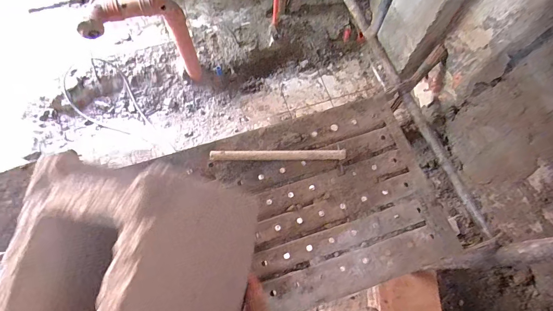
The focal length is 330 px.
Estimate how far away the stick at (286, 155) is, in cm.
73.9
